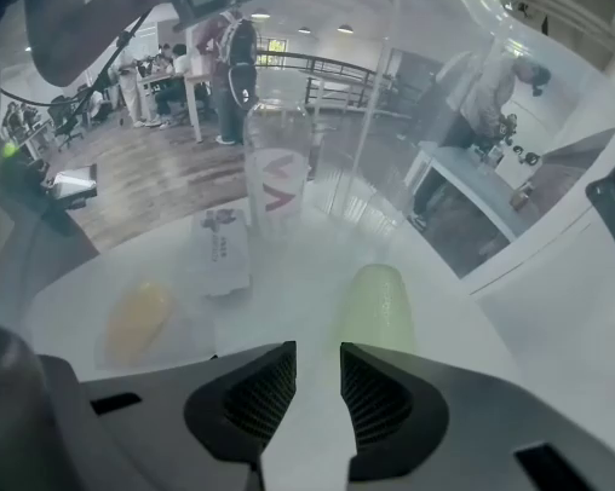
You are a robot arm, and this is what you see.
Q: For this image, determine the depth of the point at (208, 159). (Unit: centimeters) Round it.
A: roughly 162 cm
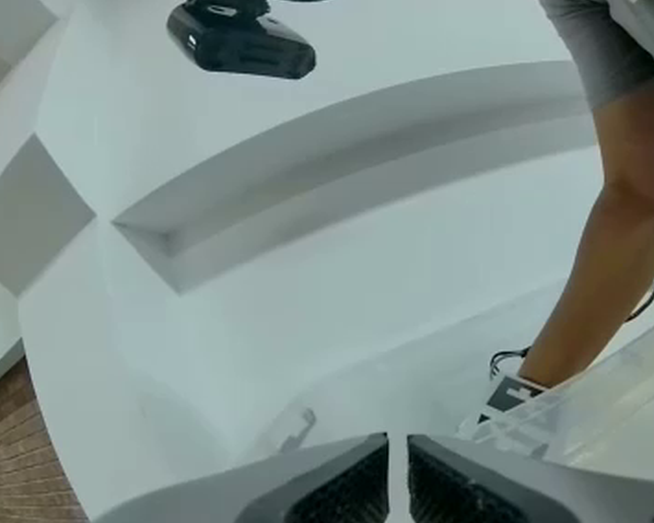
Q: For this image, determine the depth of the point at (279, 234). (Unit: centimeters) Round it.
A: roughly 58 cm
